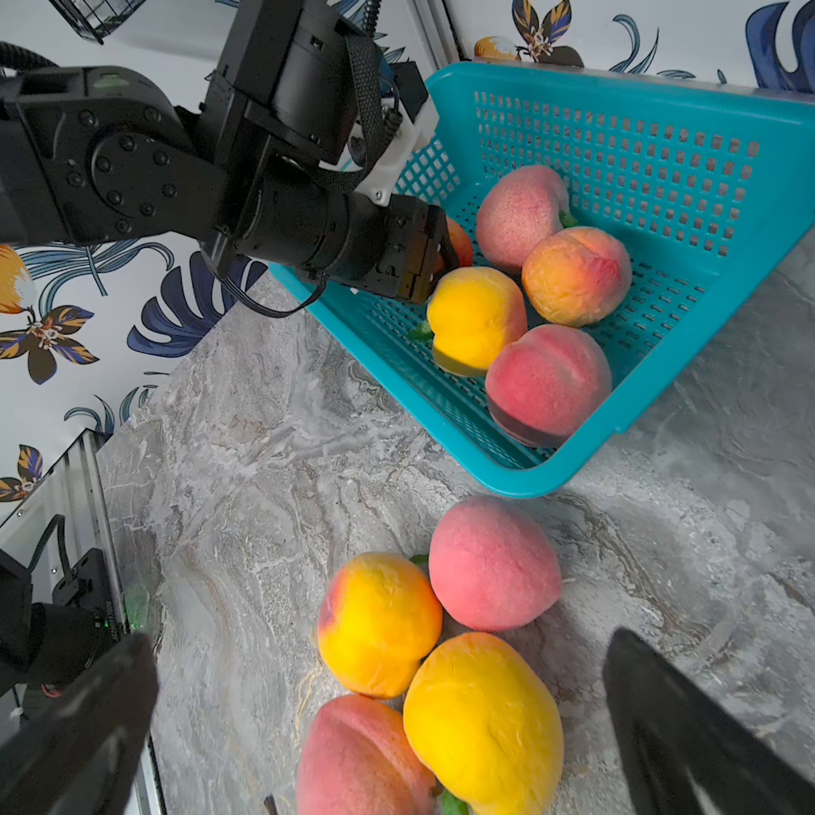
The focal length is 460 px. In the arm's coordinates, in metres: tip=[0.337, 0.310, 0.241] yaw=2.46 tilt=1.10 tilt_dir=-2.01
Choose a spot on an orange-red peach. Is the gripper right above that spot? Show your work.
Orange-red peach: pixel (361, 773)
Spot straight below the gripper: (534, 694)
Gap right in the picture ≈ -0.092 m
Gap up in the picture ≈ -0.033 m
Picture right, in the arm's axes = (cos(yaw), sin(yaw)) = (cos(2.46), sin(2.46)) = (-0.777, 0.630)
Picture up, in the arm's axes = (-sin(yaw), cos(yaw)) = (-0.630, -0.777)
Move = gap right × picture right + gap up × picture up = -0.092 × (-0.777, 0.630) + (-0.033) × (-0.630, -0.777) = (0.092, -0.032) m
New position = tip + move = (0.337, 0.310) + (0.092, -0.032) = (0.429, 0.278) m
Length of the move = √(0.092² + (-0.032)²) = 0.097 m
Lined up (within 0.02 m)? 0.097 ≥ 0.02, so no
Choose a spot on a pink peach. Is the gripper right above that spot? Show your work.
Pink peach: pixel (547, 377)
Spot straight below the gripper: (534, 694)
Gap right in the picture ≈ 0.038 m
Gap up in the picture ≈ 0.155 m
Picture right, in the arm's axes = (cos(yaw), sin(yaw)) = (cos(2.46), sin(2.46)) = (-0.777, 0.630)
Picture up, in the arm's axes = (-sin(yaw), cos(yaw)) = (-0.630, -0.777)
Move = gap right × picture right + gap up × picture up = 0.038 × (-0.777, 0.630) + 0.155 × (-0.630, -0.777) = (-0.127, -0.096) m
New position = tip + move = (0.337, 0.310) + (-0.127, -0.096) = (0.210, 0.214) m
Length of the move = √((-0.127)² + (-0.096)²) = 0.159 m
Lined up (within 0.02 m)? 0.159 ≥ 0.02, so no
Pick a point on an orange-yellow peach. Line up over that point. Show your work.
Orange-yellow peach: pixel (578, 264)
Spot straight below the gripper: (534, 694)
Gap right in the picture ≈ 0.073 m
Gap up in the picture ≈ 0.236 m
Picture right, in the arm's axes = (cos(yaw), sin(yaw)) = (cos(2.46), sin(2.46)) = (-0.777, 0.630)
Picture up, in the arm's axes = (-sin(yaw), cos(yaw)) = (-0.630, -0.777)
Move = gap right × picture right + gap up × picture up = 0.073 × (-0.777, 0.630) + 0.236 × (-0.630, -0.777) = (-0.205, -0.137) m
New position = tip + move = (0.337, 0.310) + (-0.205, -0.137) = (0.132, 0.173) m
Length of the move = √((-0.205)² + (-0.137)²) = 0.247 m
Lined up before the move (within 0.02 m)? 0.247 ≥ 0.02, so no
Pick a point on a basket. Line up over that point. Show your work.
Basket: pixel (705, 174)
Spot straight below the gripper: (534, 694)
Gap right in the picture ≈ 0.160 m
Gap up in the picture ≈ 0.271 m
Picture right, in the arm's axes = (cos(yaw), sin(yaw)) = (cos(2.46), sin(2.46)) = (-0.777, 0.630)
Picture up, in the arm's axes = (-sin(yaw), cos(yaw)) = (-0.630, -0.777)
Move = gap right × picture right + gap up × picture up = 0.160 × (-0.777, 0.630) + 0.271 × (-0.630, -0.777) = (-0.295, -0.110) m
New position = tip + move = (0.337, 0.310) + (-0.295, -0.110) = (0.042, 0.200) m
Length of the move = √((-0.295)² + (-0.110)²) = 0.315 m
Lined up before the move (within 0.02 m)? 0.315 ≥ 0.02, so no
